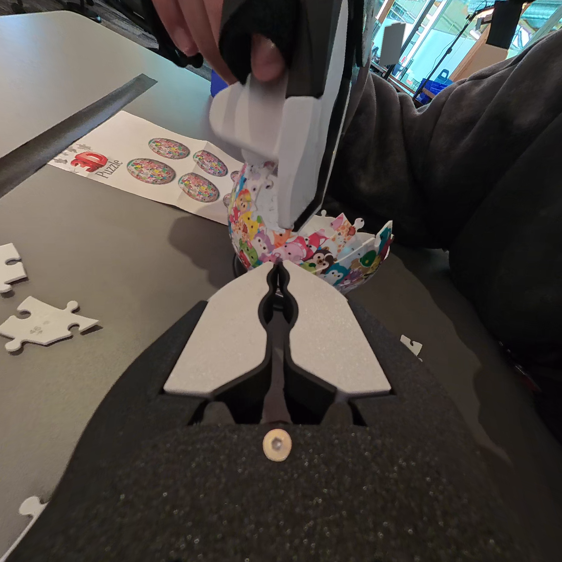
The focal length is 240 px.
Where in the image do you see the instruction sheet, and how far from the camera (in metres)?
(146, 164), 0.257 metres

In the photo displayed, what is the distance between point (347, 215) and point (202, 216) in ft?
0.687

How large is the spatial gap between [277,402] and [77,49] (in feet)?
1.779

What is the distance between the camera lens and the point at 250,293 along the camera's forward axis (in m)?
0.100

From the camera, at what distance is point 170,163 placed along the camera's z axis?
0.275m

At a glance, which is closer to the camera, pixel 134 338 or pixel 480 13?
pixel 134 338

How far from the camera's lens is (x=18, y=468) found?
103 mm

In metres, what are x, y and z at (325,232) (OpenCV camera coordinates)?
(0.025, -0.027, 0.133)

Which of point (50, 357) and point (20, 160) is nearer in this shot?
point (50, 357)

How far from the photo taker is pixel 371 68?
3270 millimetres

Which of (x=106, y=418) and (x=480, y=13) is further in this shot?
(x=480, y=13)

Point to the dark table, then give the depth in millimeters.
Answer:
[121,258], 181 millimeters

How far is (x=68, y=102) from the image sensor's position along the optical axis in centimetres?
26.5

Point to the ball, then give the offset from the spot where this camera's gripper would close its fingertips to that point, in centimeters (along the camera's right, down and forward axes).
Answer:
(307, 246), offset (1.6, -1.0, -0.7)

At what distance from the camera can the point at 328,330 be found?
82 mm

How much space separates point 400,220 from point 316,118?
0.305m

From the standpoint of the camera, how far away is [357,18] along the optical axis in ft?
0.363

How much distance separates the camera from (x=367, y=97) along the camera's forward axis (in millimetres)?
275

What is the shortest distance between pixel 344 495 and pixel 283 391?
0.447ft

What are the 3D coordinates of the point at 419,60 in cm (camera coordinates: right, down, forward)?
(247.1, -392.4, 419.5)
